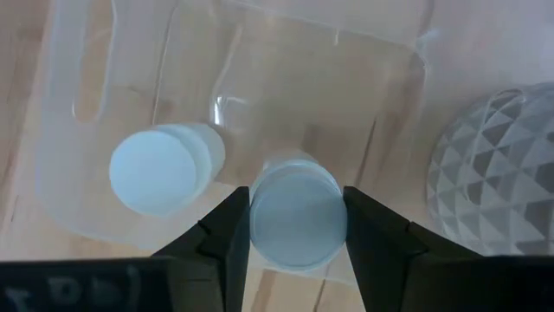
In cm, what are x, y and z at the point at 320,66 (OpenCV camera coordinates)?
(3.0, -5.9, 18.8)

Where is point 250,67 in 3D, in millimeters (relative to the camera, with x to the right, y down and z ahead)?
(-17, -58, 187)

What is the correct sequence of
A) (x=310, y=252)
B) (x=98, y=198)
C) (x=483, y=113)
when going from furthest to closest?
1. (x=98, y=198)
2. (x=483, y=113)
3. (x=310, y=252)

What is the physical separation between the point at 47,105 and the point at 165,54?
0.085 m

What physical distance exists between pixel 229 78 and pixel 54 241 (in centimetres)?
16.5

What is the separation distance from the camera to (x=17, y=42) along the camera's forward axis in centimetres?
17.9

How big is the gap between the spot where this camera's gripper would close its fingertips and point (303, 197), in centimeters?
0.9

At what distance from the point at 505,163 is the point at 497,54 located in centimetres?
10.1

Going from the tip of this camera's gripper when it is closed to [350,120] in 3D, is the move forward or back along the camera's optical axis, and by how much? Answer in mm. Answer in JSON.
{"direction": "forward", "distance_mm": 85}

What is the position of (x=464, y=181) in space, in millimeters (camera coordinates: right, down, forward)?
(107, 15, 158)

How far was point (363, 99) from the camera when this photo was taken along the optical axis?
192 millimetres

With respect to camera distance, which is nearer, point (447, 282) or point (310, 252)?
point (447, 282)

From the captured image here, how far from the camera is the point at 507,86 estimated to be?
0.637 ft

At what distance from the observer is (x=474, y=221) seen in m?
0.151

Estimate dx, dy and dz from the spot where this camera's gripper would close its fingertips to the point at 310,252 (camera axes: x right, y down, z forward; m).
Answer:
(0.002, 0.017, -0.008)

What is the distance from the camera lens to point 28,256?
0.192 m

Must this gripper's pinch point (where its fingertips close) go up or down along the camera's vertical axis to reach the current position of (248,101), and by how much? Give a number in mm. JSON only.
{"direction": "up", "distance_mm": 54}

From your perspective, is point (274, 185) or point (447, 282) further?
point (274, 185)

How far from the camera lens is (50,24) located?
0.181 metres

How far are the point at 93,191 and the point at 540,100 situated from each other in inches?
10.56

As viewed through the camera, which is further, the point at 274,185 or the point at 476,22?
the point at 476,22

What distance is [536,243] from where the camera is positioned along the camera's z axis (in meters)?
0.117

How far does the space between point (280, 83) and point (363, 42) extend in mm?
62

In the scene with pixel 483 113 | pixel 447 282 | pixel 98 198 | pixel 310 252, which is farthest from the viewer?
pixel 98 198

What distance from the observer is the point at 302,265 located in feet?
0.332

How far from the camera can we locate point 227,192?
19.7 centimetres

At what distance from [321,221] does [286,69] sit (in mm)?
119
